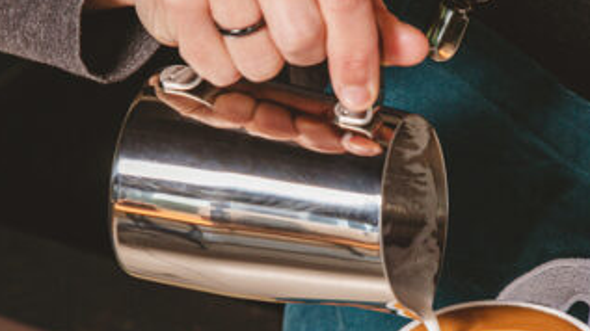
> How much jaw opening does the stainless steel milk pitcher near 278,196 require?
80 mm.
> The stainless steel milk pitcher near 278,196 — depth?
550 mm.
